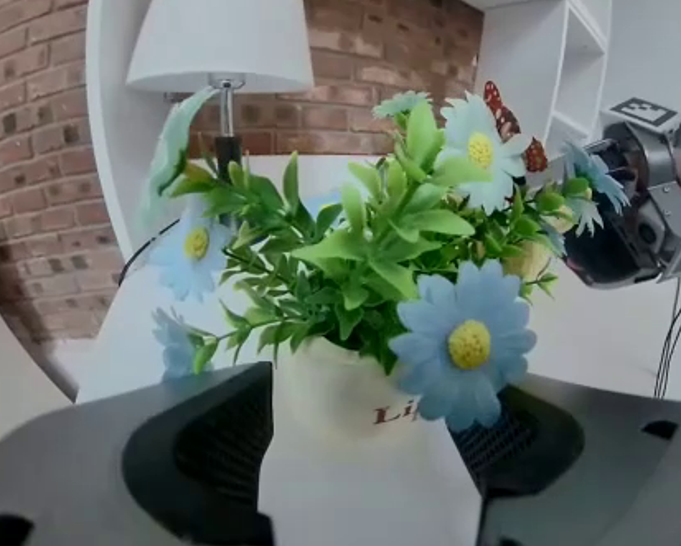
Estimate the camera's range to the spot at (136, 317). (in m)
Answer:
0.206m from the camera.
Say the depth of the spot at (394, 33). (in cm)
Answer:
Around 42.5cm.
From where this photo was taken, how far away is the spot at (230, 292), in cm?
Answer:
25.2cm from the camera.
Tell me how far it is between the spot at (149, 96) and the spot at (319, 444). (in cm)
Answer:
It's about 44.6cm.
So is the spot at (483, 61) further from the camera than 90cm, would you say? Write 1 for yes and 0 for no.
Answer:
0
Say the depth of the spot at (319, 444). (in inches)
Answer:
5.6in from the camera.
